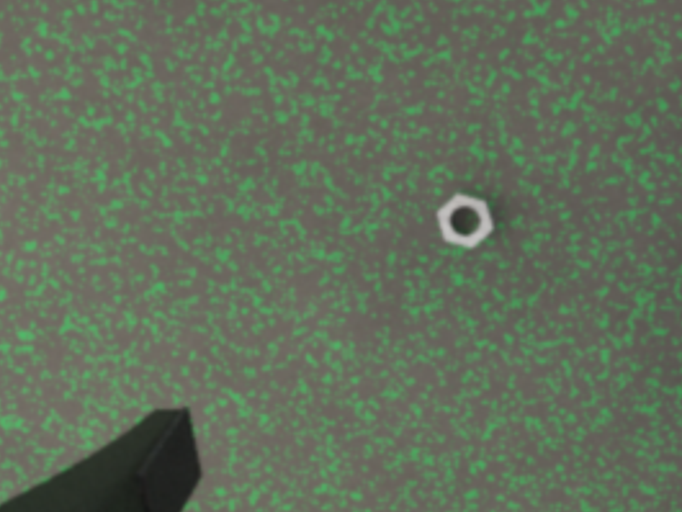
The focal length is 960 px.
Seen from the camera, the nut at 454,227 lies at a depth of 25.3 cm.
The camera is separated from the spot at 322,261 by 26.7 cm.
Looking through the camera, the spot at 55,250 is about 28.1 cm away.
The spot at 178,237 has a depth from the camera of 27.3 cm.
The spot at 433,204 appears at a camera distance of 25.6 cm.
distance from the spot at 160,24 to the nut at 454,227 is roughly 8.8 cm
